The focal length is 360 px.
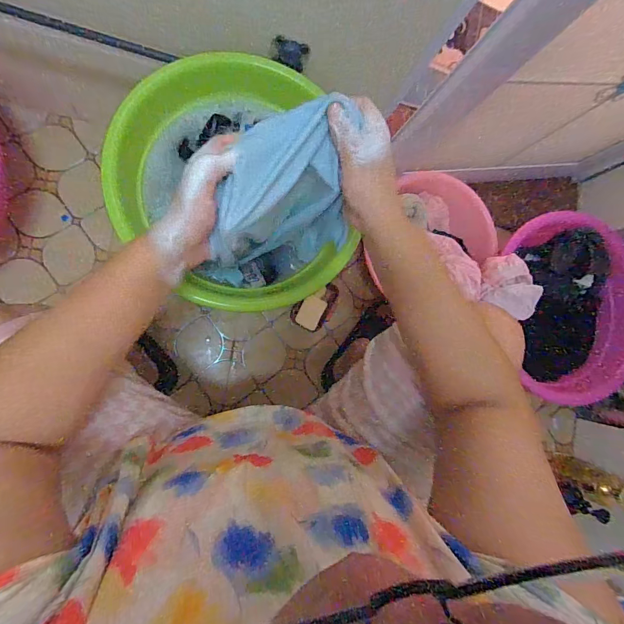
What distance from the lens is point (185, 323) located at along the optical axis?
2.633 ft

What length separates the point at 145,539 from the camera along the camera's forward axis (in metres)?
0.255

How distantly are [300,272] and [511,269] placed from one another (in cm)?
49.9

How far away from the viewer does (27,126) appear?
28.85 inches

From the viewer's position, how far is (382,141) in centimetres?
35.1

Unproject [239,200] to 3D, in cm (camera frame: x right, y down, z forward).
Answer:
(-6.9, -10.5, 34.4)

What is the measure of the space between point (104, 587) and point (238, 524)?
94 millimetres

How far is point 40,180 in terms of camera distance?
2.471ft

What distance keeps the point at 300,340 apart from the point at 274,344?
0.062 meters

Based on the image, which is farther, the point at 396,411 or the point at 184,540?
the point at 396,411

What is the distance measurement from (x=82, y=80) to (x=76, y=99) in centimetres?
4.0

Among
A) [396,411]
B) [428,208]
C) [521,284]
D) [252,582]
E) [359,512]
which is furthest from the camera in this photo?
[428,208]

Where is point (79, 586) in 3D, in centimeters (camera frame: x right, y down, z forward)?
(-13.6, 16.0, 21.2)

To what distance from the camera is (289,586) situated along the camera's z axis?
24.6 cm

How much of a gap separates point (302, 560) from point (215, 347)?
613 mm

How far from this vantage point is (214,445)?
393 mm

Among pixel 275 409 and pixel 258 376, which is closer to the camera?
pixel 275 409

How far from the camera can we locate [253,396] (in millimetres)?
843

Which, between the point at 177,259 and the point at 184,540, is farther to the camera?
the point at 177,259

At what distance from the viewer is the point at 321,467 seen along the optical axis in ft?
1.150

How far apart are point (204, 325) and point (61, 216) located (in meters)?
0.372

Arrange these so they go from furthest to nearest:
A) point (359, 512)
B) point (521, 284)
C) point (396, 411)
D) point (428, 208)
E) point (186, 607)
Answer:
1. point (428, 208)
2. point (521, 284)
3. point (396, 411)
4. point (359, 512)
5. point (186, 607)

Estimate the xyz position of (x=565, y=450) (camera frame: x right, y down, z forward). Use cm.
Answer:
(22.4, 12.2, 32.1)
